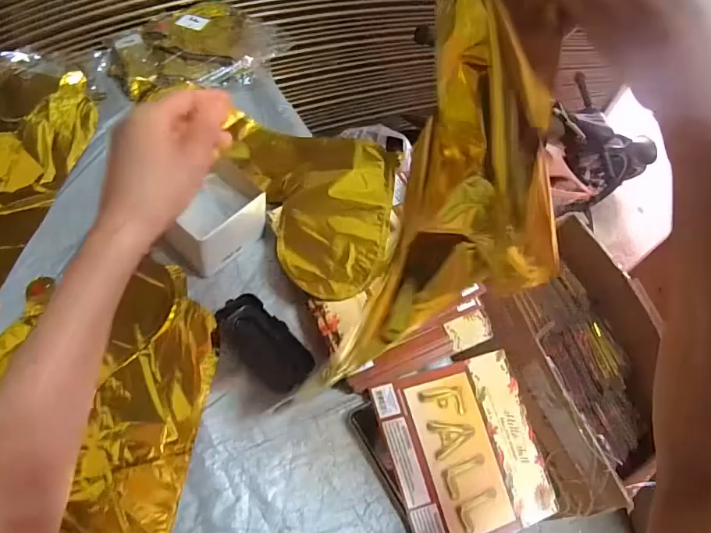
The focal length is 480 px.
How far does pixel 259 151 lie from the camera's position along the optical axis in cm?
62.4

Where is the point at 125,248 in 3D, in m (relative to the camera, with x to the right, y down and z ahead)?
(-0.141, -0.013, 0.274)

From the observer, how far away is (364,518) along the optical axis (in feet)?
1.363

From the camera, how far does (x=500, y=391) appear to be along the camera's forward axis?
1.625 feet

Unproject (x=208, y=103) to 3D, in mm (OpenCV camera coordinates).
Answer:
(-108, -126, 338)

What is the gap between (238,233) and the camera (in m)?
0.501

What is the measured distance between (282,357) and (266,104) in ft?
1.262

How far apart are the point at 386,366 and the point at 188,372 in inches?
7.86

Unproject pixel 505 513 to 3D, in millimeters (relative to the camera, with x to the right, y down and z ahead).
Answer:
(158, 244, 425)

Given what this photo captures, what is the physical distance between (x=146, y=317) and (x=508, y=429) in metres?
0.404

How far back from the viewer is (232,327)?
0.482 metres

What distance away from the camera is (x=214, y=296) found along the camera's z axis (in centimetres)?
51.4

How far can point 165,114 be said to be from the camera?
30.1cm

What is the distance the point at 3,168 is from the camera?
0.522 meters

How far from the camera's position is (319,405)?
46.9cm
